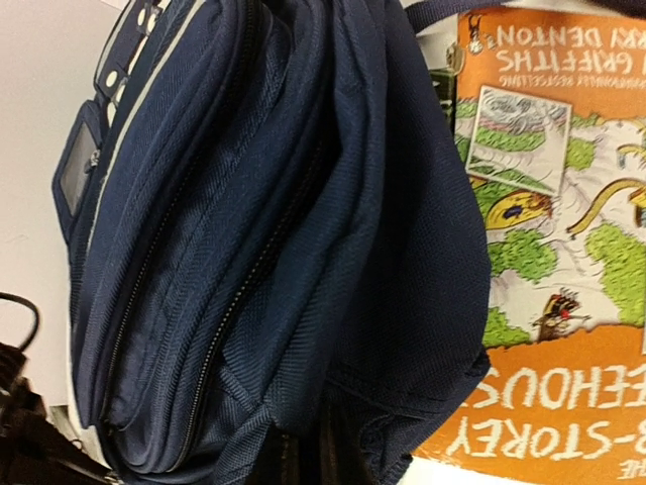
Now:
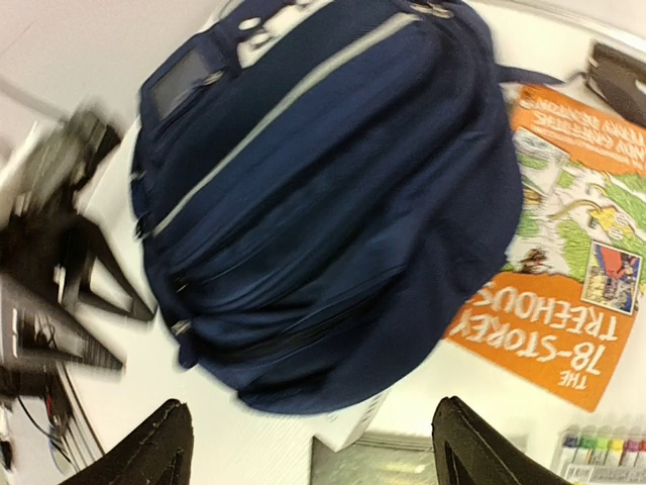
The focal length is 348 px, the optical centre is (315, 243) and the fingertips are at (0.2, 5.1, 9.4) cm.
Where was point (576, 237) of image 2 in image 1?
[622, 252]
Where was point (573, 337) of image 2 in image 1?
[636, 413]
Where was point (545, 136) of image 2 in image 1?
[526, 88]
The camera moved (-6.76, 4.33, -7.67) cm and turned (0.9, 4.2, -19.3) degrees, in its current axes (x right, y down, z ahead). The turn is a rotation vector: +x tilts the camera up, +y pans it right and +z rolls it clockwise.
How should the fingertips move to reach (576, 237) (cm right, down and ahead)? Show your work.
Same point in image 1: (622, 252)
Lens distortion: too large to triangulate
Estimated depth ≈ 17.6 cm
Right of the camera ≈ 16.4 cm
Down from the camera ≈ -0.3 cm
Offset = (right, down, depth) - fingertips = (16.4, -0.3, 17.6) - (0.2, 5.1, 9.4) = (16.2, -5.4, 8.2) cm
Between the fingers? no
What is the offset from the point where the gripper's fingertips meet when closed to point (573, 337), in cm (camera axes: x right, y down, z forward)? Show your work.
Same point in image 1: (636, 413)
Lens distortion: too large to triangulate
Estimated depth ≈ 16.3 cm
Right of the camera ≈ 15.4 cm
Down from the camera ≈ 5.6 cm
Offset = (right, down, depth) - fingertips = (15.4, 5.6, 16.3) - (0.2, 5.1, 9.4) = (15.2, 0.5, 6.9) cm
Between the fingers? no
